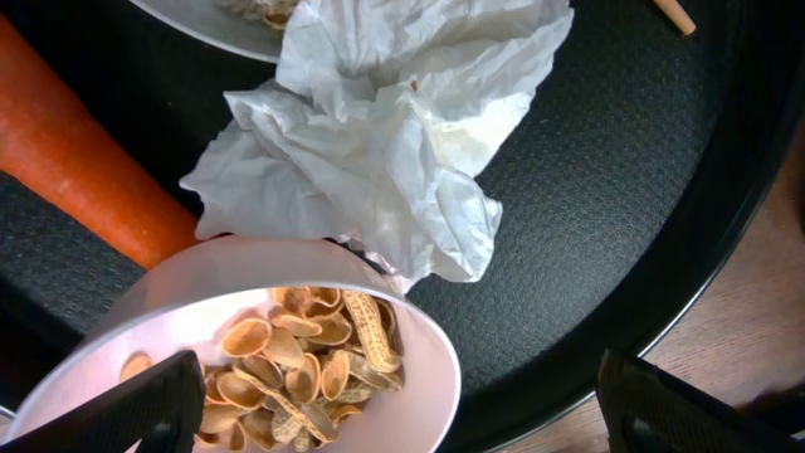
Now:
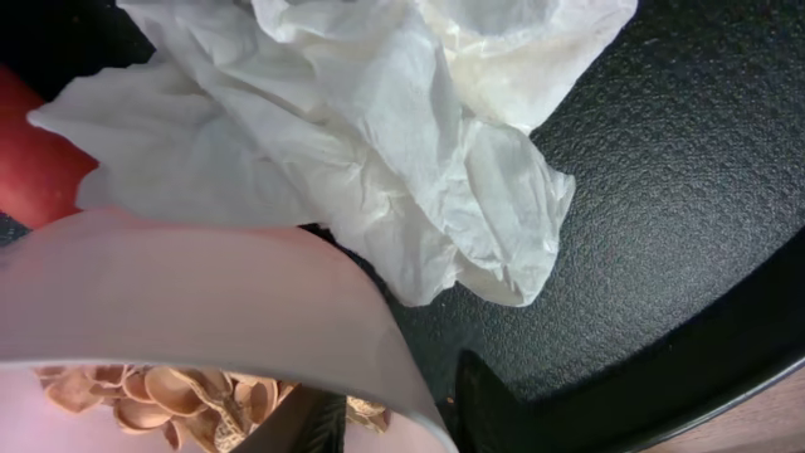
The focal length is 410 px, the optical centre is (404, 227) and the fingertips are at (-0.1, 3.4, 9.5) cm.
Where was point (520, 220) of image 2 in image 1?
[469, 228]
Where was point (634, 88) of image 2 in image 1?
[537, 150]
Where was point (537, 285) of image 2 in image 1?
[482, 268]
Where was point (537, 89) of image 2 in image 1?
[477, 151]
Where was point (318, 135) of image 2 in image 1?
[349, 176]
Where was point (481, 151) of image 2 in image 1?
[444, 186]
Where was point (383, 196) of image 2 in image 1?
[386, 216]
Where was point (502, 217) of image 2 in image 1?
[459, 225]
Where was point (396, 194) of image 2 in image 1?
[394, 214]
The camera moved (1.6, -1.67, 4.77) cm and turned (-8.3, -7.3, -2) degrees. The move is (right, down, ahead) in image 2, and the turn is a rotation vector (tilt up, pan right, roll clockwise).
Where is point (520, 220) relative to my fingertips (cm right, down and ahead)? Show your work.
Same point in image 1: (469, 228)
Lens distortion: small
Without the rotation = (469, 228) rotated by (8.3, 7.3, 2) degrees = (526, 171)
Shift in y = 171 - 220 = -49 px
Pixels from centre = 171 - 227 = -56 px
Depth = (focal length * move down - pixels from centre * move ahead) / shift = (410 * (-1.67) - (-56) * 4.77) / (-49) = (-684.7 - (-267.12)) / (-49) = -417.58 / (-49) = 8.5 cm
Right of the camera = (x - centre x) * depth / focal length = (520 - 404) * 8.5 / 410 = 2.4 cm
Down from the camera = (y - centre y) * depth / focal length = (220 - 227) * 8.5 / 410 = -0.1 cm
From the fingertips = (right, down, depth) - fingertips = (2.4, -0.1, 8.5) - (-0.1, 3.4, 9.5) = (2.5, -3.5, -1.0) cm
Would the fingertips close on that exact spot? no
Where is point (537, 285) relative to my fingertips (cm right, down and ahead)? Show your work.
Same point in image 1: (482, 268)
Lens distortion: small
Without the rotation = (482, 268) rotated by (8.3, 7.3, 2) degrees = (537, 212)
Shift in y = 212 - 285 = -73 px
Pixels from centre = 212 - 227 = -15 px
Depth = (focal length * move down - pixels from centre * move ahead) / shift = (410 * (-1.67) - (-15) * 4.77) / (-73) = (-684.7 - (-71.55)) / (-73) = -613.15 / (-73) = 8.4 cm
Right of the camera = (x - centre x) * depth / focal length = (537 - 404) * 8.4 / 410 = 2.7 cm
Down from the camera = (y - centre y) * depth / focal length = (285 - 227) * 8.4 / 410 = 1.2 cm
From the fingertips = (right, down, depth) - fingertips = (2.7, 1.2, 8.4) - (-0.1, 3.4, 9.5) = (2.8, -2.2, -1.1) cm
Would the fingertips close on that exact spot? no
